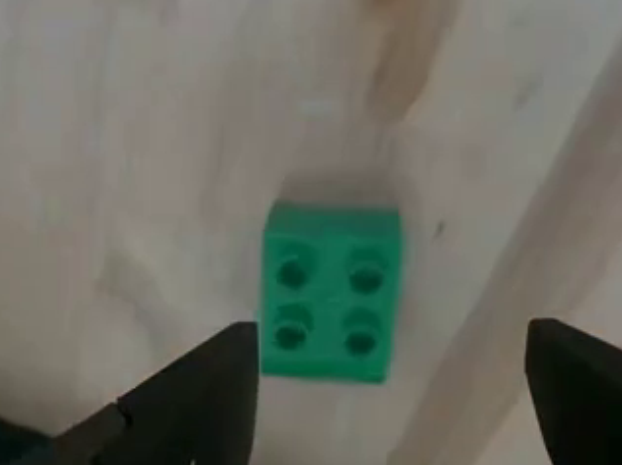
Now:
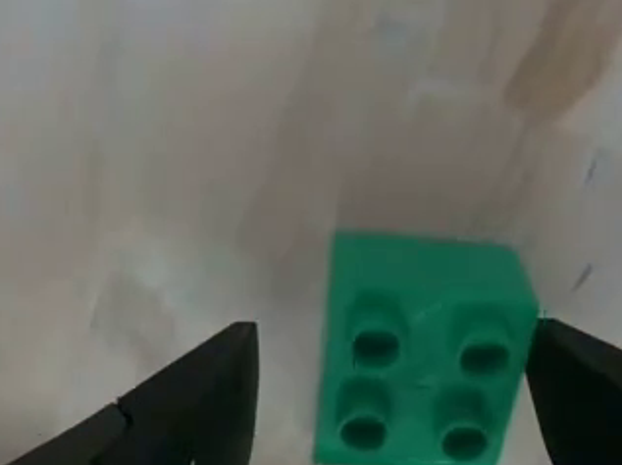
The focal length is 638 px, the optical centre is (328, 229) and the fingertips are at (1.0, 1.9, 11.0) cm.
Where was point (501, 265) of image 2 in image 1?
[380, 221]
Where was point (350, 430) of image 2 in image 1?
[280, 335]
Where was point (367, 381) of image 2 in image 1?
[293, 304]
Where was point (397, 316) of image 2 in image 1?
[308, 258]
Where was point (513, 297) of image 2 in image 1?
[388, 242]
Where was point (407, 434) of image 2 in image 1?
[321, 338]
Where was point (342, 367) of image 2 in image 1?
[275, 298]
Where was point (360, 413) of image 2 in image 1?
[287, 322]
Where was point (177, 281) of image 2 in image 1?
[154, 254]
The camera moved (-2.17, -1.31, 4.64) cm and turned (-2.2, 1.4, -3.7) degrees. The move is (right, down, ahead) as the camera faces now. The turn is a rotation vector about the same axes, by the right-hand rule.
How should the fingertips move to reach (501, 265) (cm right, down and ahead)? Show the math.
In image 1: (380, 221)
Lens distortion: small
Corrected for the turn = (380, 221) rotated by (2.2, -1.4, 3.7) degrees = (366, 199)
Parallax in x = 366 − 501 = -135 px
Pixels from centre = 366 − 328 = 38 px
Depth = (focal length × move right − pixels from centre × move ahead) / parallax = (638 × (-2.17) − 38 × 4.64) / (-135) = (-1384.46 − 176.32) / (-135) = -1560.78 / (-135) = 11.6 cm
Right of the camera = (x − centre x) × depth / focal length = (501 − 328) × 11.6 / 638 = 3.1 cm
Down from the camera = (y − centre y) × depth / focal length = (265 − 229) × 11.6 / 638 = 0.7 cm
From the fingertips = (right, down, depth) − fingertips = (3.1, 0.7, 11.6) − (1.0, 1.9, 11.0) = (2.1, -1.2, 0.6) cm
Would closing now pinch that exact spot? maybe
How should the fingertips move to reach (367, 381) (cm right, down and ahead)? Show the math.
In image 1: (293, 304)
Lens distortion: small
Corrected for the turn = (293, 304) rotated by (2.2, -1.4, 3.7) degrees = (274, 276)
Parallax in y = 276 − 381 = -105 px
Pixels from centre = 276 − 229 = 47 px
Depth = (focal length × move down − pixels from centre × move ahead) / parallax = (638 × (-1.31) − 47 × 4.64) / (-105) = (-835.78 − 218.08) / (-105) = -1053.86 / (-105) = 10.0 cm
Right of the camera = (x − centre x) × depth / focal length = (367 − 328) × 10.0 / 638 = 0.6 cm
Down from the camera = (y − centre y) × depth / focal length = (381 − 229) × 10.0 / 638 = 2.4 cm
From the fingertips = (right, down, depth) − fingertips = (0.6, 2.4, 10.0) − (1.0, 1.9, 11.0) = (-0.4, 0.5, -1.0) cm
Would closing now pinch that exact spot? yes
